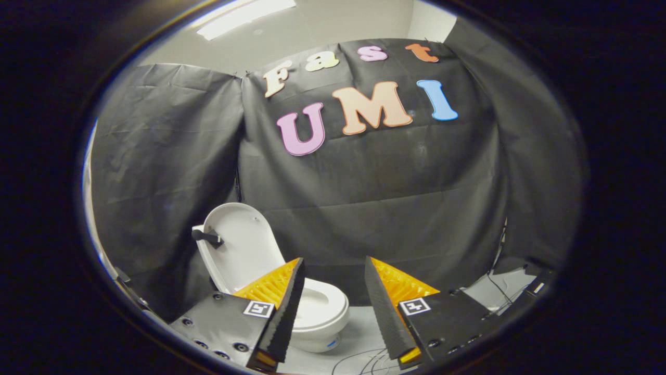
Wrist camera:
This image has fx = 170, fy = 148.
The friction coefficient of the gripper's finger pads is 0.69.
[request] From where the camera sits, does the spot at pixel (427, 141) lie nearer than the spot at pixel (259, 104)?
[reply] yes
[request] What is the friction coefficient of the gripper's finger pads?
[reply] The friction coefficient of the finger pads is 0.69.
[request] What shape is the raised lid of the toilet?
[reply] The raised lid is a rounded oval.
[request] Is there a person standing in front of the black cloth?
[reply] No, nobody is there.
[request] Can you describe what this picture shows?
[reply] A fisheye view shows a gripper with two yellow and black fingers in front of a small white toilet with its lid up, with black cloth behind it and colourful letters reading "Fast UMI" above.
